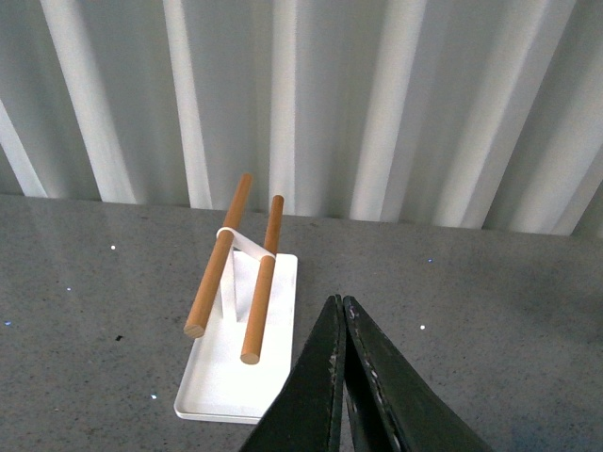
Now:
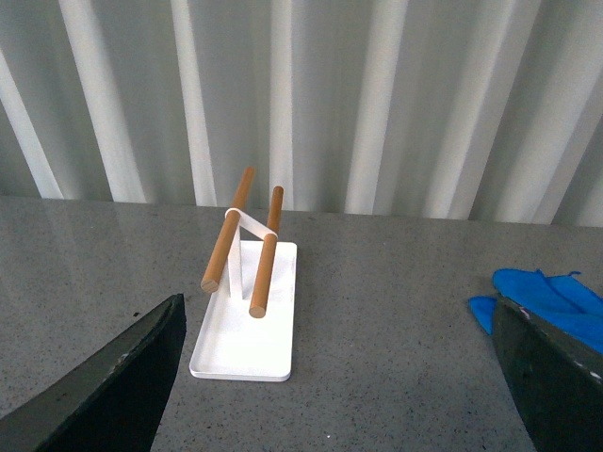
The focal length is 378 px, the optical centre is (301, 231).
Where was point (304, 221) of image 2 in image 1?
[306, 228]
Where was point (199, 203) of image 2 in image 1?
[193, 205]
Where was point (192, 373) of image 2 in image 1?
[177, 413]
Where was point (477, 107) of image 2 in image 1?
[500, 110]
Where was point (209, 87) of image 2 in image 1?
[203, 81]
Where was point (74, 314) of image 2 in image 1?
[51, 337]
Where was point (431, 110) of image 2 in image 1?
[449, 111]
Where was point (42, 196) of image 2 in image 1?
[25, 194]
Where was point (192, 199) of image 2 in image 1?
[186, 199]
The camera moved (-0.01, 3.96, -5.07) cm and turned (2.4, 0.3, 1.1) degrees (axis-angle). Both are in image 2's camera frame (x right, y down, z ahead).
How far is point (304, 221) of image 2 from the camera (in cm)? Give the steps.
Same point in image 1: (306, 228)
Lens distortion: small
Corrected for the turn = (306, 228) rotated by (-2.4, -0.3, -1.1) degrees = (304, 244)
Shift in y = 244 − 221 = 23 px
Pixels from centre = 244 − 231 = 13 px
Depth = (focal length × move down − pixels from centre × move ahead) / shift = (378 × 3.96 − 13 × (-5.07)) / 23 = (1496.88 − (-65.91)) / 23 = 1562.79 / 23 = 67.9 cm
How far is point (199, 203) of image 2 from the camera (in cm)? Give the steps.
Same point in image 1: (193, 205)
Lens distortion: small
Corrected for the turn = (193, 205) rotated by (-2.4, -0.3, -1.1) degrees = (191, 223)
Shift in y = 223 − 203 = 20 px
Pixels from centre = 223 − 231 = -8 px
Depth = (focal length × move down − pixels from centre × move ahead) / shift = (378 × 3.96 − (-8) × (-5.07)) / 20 = (1496.88 − 40.56) / 20 = 1456.32 / 20 = 72.8 cm
